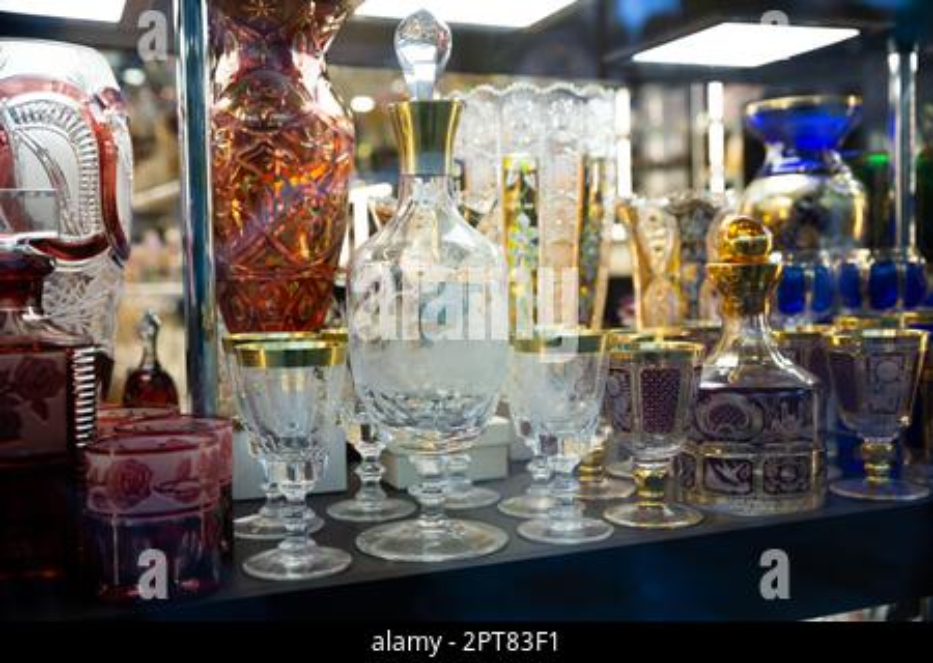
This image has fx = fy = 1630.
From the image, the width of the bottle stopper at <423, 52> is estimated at 3.4 cm.
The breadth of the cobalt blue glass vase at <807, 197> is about 11.3 cm.
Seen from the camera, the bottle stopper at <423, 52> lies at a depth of 107.2 cm.
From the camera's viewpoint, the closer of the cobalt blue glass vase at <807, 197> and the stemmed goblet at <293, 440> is the stemmed goblet.
